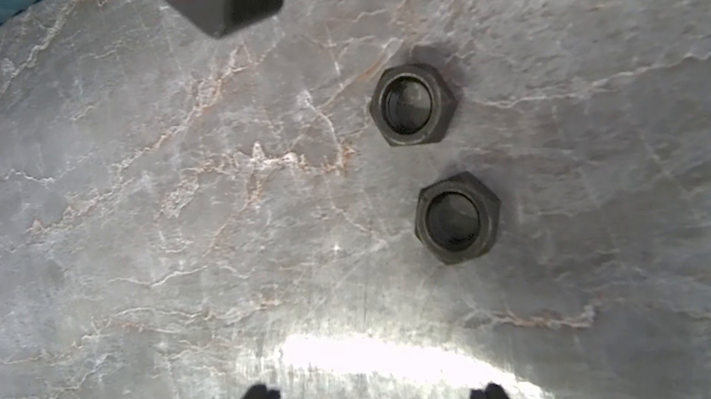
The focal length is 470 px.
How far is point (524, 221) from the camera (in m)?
0.126
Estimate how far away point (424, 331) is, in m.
0.138
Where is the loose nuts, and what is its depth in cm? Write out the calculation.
Position in the image: (459, 215)
Endpoints: (415, 233), (499, 205)
Apparent size = √((499 − 415)² + (233 − 205)²) = 89 px
Actual size ≈ 2.3 cm
Depth = focal length × actual size / apparent size = 470 × 2.3 / 89 = 12.1 cm
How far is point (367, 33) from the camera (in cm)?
14.3
